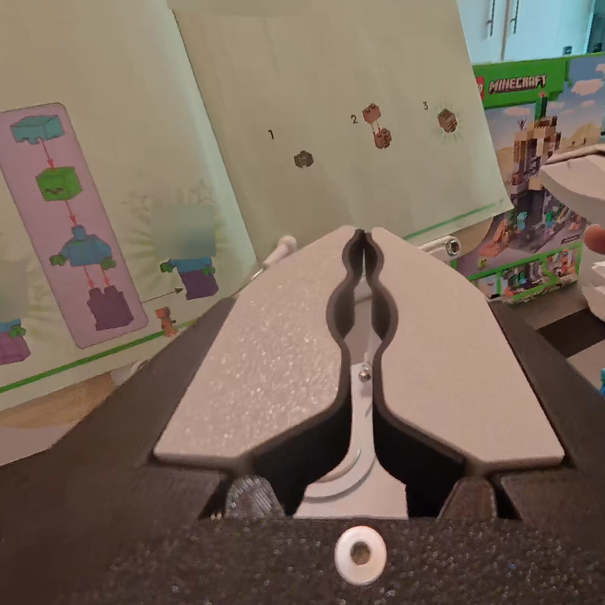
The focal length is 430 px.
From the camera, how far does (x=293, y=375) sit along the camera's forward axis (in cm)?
7.9

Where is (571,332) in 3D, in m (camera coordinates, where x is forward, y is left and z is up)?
(0.429, -0.295, -0.033)

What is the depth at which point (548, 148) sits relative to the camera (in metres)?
0.395

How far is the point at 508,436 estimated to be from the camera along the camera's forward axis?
0.213 feet

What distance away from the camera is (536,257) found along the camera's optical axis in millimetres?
456

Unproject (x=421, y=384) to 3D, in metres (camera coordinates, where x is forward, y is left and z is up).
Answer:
(0.075, -0.022, -0.014)

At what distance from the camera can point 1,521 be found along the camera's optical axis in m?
0.364

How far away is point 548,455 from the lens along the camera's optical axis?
6.2cm

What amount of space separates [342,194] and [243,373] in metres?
0.187

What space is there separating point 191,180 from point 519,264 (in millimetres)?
388

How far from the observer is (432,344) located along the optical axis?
82mm

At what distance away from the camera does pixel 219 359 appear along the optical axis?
8.4 centimetres

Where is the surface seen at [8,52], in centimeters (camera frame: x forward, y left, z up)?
(18.1, 11.5, 10.1)

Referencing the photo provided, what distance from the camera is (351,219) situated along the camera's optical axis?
0.251 metres
